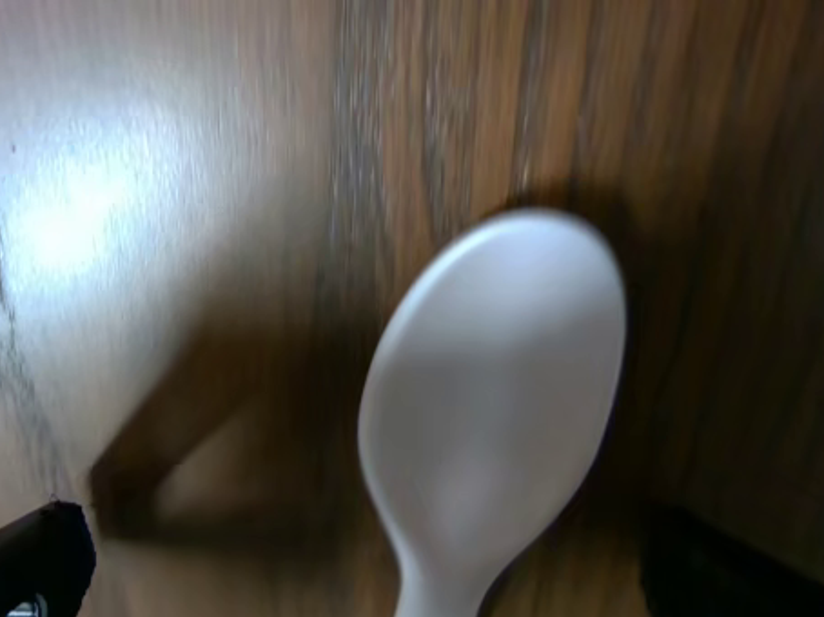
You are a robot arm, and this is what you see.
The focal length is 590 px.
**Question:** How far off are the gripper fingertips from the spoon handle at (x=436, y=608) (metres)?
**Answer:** 0.02

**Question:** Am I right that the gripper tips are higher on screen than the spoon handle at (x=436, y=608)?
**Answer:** yes

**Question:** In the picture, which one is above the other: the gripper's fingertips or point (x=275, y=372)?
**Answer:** point (x=275, y=372)

